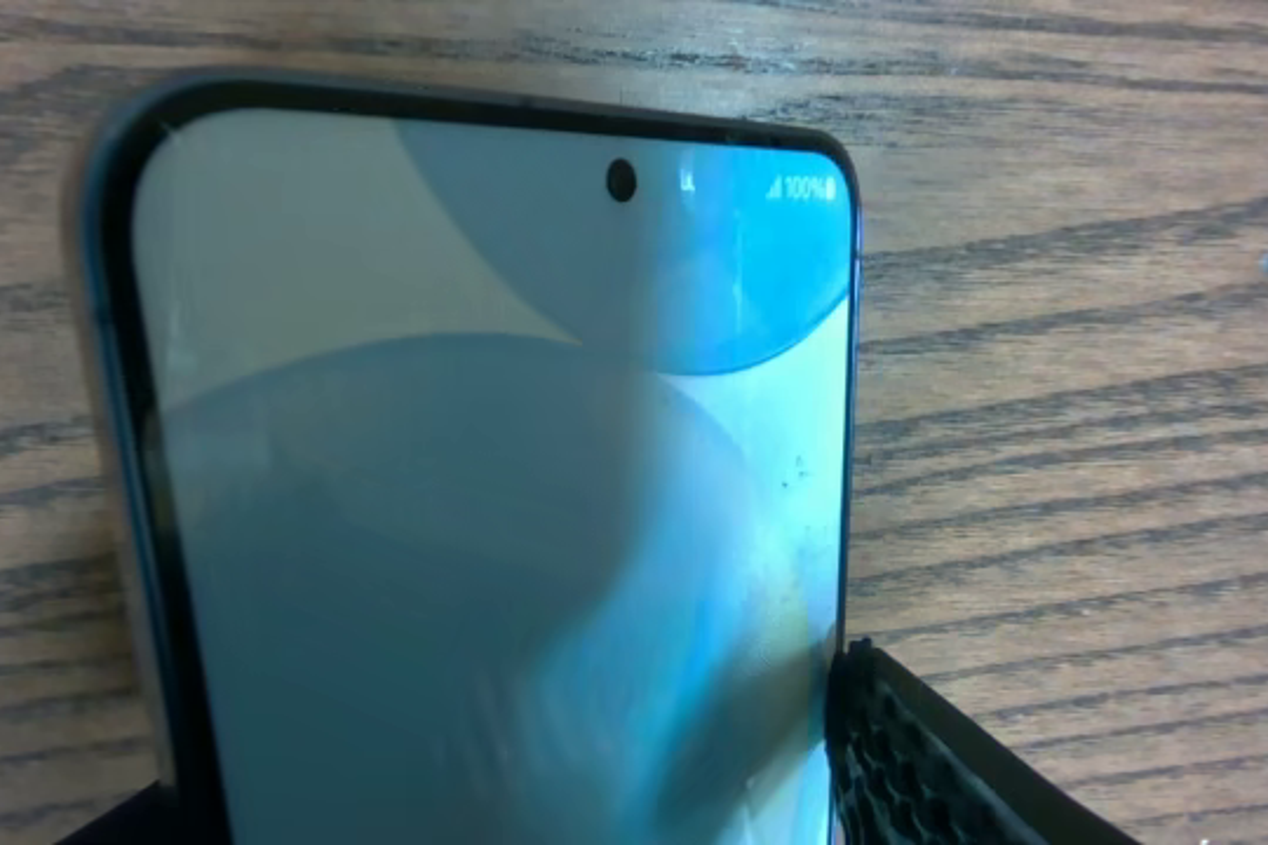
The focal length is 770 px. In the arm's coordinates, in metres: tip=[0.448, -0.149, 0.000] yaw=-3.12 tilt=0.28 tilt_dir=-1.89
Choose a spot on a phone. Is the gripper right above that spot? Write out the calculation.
Phone: at (466, 313)
Where the gripper would land: (576, 693)
Offset right in the image ≈ -0.011 m
Offset up in the image ≈ 0.048 m
Image right, in the arm's axes = (cos(yaw), sin(yaw)) = (cos(-3.12), sin(-3.12)) = (-1.000, -0.022)
Image up, in the arm's axes = (-sin(yaw), cos(yaw)) = (0.022, -1.000)
Move = offset right × image right + offset up × image up = -0.011 × (-1.000, -0.022) + 0.048 × (0.022, -1.000) = (0.012, -0.048) m
Goal = tip + move = (0.448, -0.149) + (0.012, -0.048) = (0.460, -0.197) m
Distance to move = √(0.012² + (-0.048)²) = 0.049 m
Lined up (within 0.02 m)? 0.049 ≥ 0.02, so no
